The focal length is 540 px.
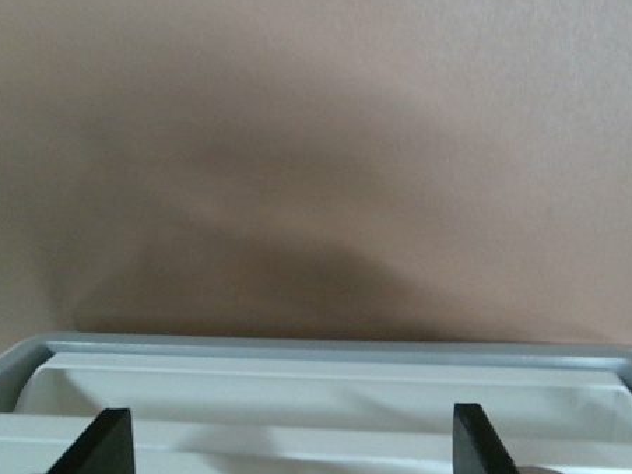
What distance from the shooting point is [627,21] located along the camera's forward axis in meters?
0.190

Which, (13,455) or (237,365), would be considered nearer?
(13,455)

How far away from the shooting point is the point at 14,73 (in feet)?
0.778

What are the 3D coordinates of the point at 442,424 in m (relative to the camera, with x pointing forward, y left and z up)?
(0.218, -0.051, -0.075)

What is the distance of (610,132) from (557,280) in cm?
6.4

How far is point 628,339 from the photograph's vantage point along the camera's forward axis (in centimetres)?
23.0

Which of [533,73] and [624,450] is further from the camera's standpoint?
[533,73]

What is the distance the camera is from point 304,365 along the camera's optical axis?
0.243 m

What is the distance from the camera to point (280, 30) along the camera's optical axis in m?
0.212

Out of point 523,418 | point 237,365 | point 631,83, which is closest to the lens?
point 631,83

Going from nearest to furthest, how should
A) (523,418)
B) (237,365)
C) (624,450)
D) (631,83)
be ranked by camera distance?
(624,450), (631,83), (523,418), (237,365)

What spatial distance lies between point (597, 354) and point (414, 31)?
156mm

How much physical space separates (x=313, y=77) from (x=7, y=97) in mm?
140

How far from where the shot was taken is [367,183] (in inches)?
8.95

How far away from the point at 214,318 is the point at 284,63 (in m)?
0.123

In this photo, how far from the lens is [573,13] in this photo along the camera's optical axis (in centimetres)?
19.2

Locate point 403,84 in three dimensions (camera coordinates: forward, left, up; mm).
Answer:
(211, -35, 60)

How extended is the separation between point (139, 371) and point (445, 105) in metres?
0.175

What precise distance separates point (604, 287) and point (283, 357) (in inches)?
5.59

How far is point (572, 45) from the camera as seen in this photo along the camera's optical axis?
0.196 metres

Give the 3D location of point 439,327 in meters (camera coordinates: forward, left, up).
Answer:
(0.244, -0.056, -0.041)

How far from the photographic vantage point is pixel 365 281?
243 mm
